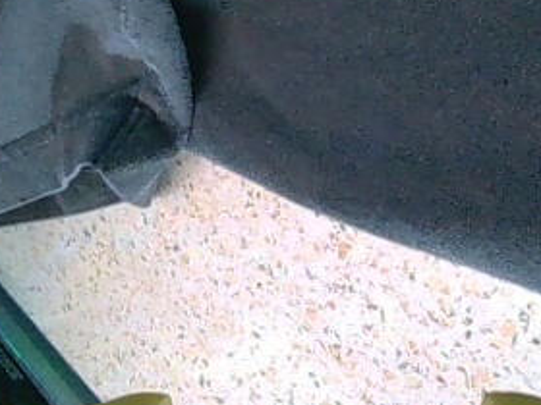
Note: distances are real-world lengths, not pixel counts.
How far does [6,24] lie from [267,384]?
15.1 centimetres

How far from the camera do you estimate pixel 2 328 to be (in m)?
0.45

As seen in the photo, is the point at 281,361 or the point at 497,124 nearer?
the point at 497,124

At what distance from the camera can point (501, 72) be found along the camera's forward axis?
0.16 metres

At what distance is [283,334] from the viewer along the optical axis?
0.25 meters

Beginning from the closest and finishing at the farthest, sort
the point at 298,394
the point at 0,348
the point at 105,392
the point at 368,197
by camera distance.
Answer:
the point at 368,197 < the point at 298,394 < the point at 105,392 < the point at 0,348

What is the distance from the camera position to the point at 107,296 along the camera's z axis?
340 millimetres

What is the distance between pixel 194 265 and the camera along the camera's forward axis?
11.05 inches

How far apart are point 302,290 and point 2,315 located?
0.27 m

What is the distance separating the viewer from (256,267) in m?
0.25

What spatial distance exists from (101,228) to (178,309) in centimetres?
5.6

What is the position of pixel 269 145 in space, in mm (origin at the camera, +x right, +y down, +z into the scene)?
(0, -17, 217)

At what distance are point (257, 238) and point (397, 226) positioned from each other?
0.228 ft

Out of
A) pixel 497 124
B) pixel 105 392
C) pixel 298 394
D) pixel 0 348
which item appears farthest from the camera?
pixel 0 348

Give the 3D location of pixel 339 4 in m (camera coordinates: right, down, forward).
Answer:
(0.018, -0.051, 0.191)

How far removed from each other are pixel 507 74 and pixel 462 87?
12 millimetres

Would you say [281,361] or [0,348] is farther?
[0,348]

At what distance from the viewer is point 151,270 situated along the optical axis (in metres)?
0.30

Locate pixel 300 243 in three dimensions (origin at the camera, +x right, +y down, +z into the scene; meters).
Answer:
(0.009, 0.012, 0.233)

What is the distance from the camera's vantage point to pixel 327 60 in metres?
0.20

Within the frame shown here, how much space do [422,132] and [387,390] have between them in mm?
82

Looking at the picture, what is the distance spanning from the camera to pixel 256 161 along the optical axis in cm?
22.3
